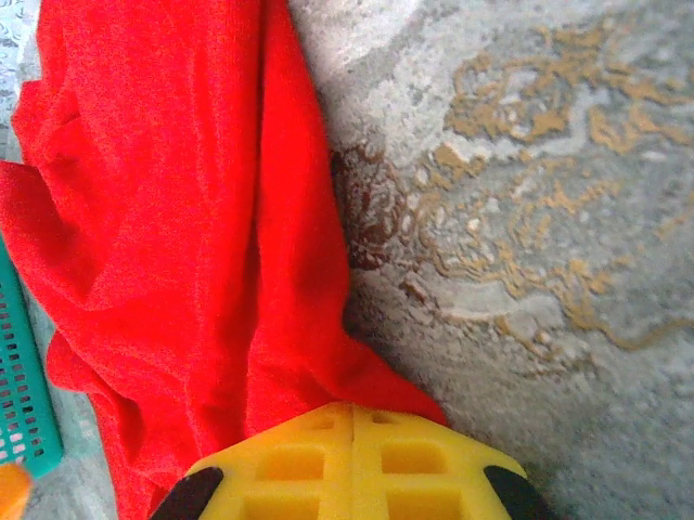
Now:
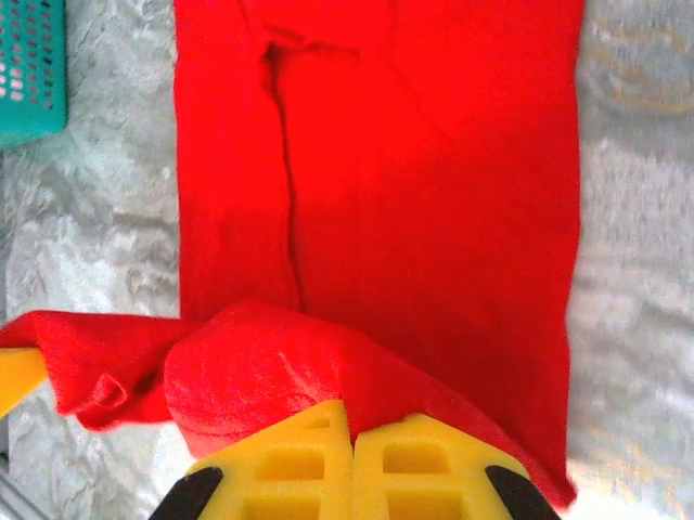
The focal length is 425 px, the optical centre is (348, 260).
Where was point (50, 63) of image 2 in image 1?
[31, 410]
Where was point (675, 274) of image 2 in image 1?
out of view
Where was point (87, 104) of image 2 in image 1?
[69, 440]
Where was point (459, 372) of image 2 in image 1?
out of view
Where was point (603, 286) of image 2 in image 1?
out of view
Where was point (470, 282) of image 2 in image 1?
out of view
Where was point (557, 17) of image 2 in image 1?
out of view
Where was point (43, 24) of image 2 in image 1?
[16, 376]
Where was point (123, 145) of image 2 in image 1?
[97, 497]
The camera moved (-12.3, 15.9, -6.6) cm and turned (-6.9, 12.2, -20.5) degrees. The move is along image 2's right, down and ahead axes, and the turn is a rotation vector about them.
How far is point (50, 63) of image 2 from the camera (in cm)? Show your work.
Same point in image 1: (31, 410)
Lens distortion: small
Corrected for the turn = (31, 410) rotated by (6.9, -12.2, 20.5) degrees = (-162, 221)
Disparity in x = -162 - 50 = -212 px
Pixels from centre = -162 - 348 = -510 px
Depth = (focal length * move right - pixels from centre * move ahead) / disparity = (425 * (-12.3) - (-510) * (-6.6)) / (-212) = (-5227.5 - 3366) / (-212) = -8593.5 / (-212) = 40.5 cm
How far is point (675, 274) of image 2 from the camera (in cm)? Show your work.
Same point in image 1: out of view, so can't triangulate
Estimated depth ~ 15.3 cm
